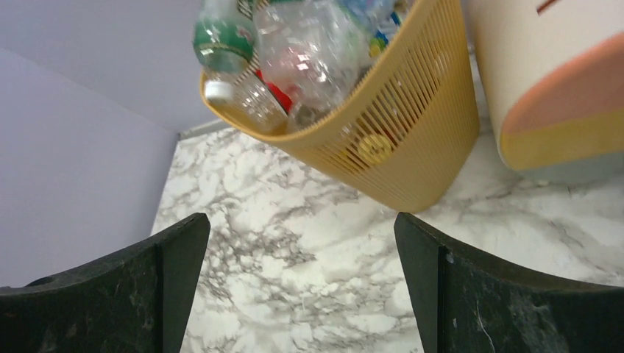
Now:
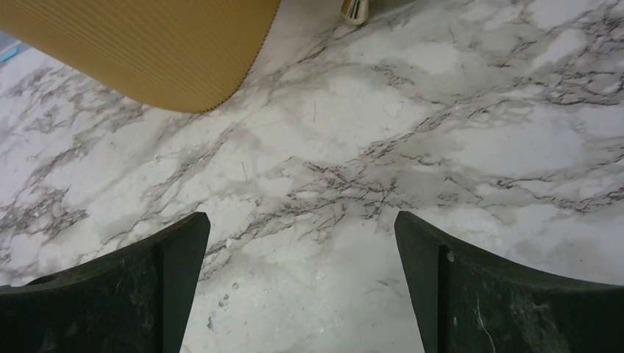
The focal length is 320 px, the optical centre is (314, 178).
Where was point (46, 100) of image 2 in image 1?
[283, 162]
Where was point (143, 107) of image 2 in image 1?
[358, 192]
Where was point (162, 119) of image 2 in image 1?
[373, 207]
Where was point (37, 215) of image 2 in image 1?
[280, 247]
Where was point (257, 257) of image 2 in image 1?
hidden
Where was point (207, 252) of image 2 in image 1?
[404, 315]
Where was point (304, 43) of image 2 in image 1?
[493, 183]
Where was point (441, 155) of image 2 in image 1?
hidden
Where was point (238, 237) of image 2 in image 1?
hidden
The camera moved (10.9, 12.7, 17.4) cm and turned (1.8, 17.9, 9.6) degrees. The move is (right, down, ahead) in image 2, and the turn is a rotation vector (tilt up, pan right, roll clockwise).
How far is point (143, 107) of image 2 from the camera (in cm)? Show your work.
In image 1: (358, 192)
Lens distortion: small
Corrected for the turn = (358, 192) rotated by (-1.8, -17.9, -9.6) degrees = (260, 203)
Parallax in x = 260 - 143 = 117 px
Pixels from centre = 260 - 314 = -54 px
Depth = (focal length * move right - pixels from centre * move ahead) / parallax = (320 * 10.9 - (-54) * 17.4) / 117 = (3488 - (-939.6)) / 117 = 4427.6 / 117 = 37.8 cm
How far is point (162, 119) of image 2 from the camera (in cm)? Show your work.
In image 1: (373, 207)
Lens distortion: small
Corrected for the turn = (373, 207) rotated by (-1.8, -17.9, -9.6) degrees = (277, 215)
Parallax in x = 277 - 162 = 115 px
Pixels from centre = 277 - 314 = -37 px
Depth = (focal length * move right - pixels from centre * move ahead) / parallax = (320 * 10.9 - (-37) * 17.4) / 115 = (3488 - (-643.8)) / 115 = 4131.8 / 115 = 35.9 cm
